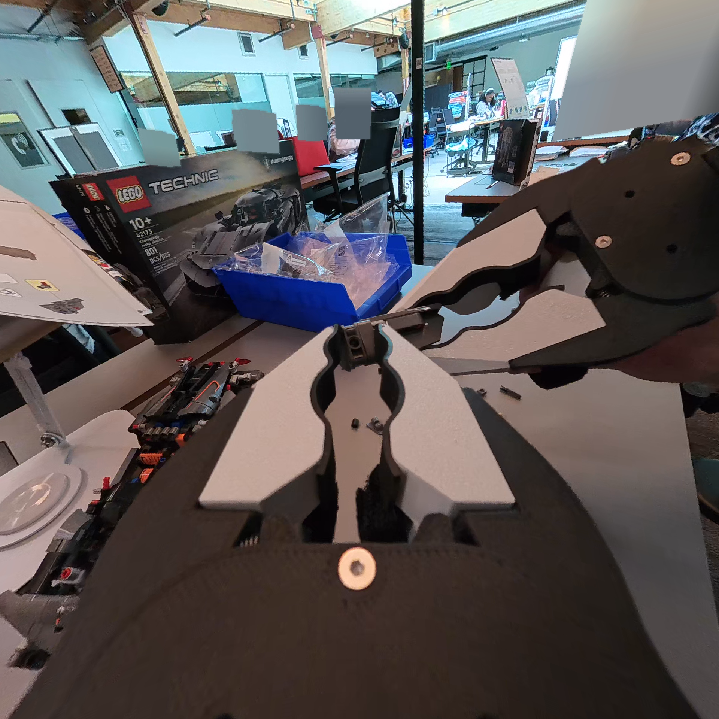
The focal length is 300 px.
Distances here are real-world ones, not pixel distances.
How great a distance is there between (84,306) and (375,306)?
34.6cm

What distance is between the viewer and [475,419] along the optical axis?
3.26 inches

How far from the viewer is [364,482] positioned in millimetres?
287

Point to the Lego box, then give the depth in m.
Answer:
(175, 218), 0.470 m

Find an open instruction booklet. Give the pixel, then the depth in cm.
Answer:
(58, 272), 31.6 cm

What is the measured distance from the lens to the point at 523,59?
15.436ft

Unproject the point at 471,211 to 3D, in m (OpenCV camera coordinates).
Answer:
(0.597, -0.789, 1.611)

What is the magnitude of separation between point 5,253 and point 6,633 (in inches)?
12.88

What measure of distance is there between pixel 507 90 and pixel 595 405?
2018mm

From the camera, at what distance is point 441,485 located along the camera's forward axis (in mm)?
66

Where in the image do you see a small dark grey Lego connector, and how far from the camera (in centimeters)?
(355,348), 14.7 centimeters

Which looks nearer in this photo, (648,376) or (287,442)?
(287,442)

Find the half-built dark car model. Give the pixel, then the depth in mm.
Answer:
[194, 397], 324 mm

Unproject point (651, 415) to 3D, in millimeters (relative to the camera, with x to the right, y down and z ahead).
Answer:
(296, 57, 306)

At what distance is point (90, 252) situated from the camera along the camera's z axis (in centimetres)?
36.3

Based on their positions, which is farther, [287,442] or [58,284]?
[58,284]

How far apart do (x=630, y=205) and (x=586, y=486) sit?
23.2 centimetres

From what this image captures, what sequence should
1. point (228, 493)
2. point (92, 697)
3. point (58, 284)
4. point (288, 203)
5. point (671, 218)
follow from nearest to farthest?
point (92, 697) → point (228, 493) → point (671, 218) → point (58, 284) → point (288, 203)

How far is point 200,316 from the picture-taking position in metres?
0.543

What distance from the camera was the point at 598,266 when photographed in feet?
0.441

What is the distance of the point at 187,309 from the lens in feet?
1.709
